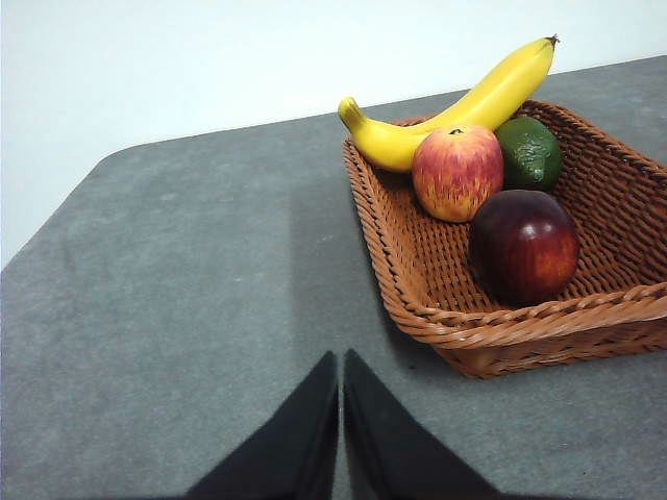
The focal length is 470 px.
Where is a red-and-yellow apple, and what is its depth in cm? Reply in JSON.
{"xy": [458, 172], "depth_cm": 34.3}
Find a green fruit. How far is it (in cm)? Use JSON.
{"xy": [530, 153], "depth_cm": 36.7}
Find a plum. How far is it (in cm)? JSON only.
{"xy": [523, 245], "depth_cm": 26.3}
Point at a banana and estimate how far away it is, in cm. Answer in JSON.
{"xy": [469, 104], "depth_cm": 40.6}
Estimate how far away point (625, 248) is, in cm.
31.0
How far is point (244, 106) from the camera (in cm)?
69.0
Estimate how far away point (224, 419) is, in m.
0.260
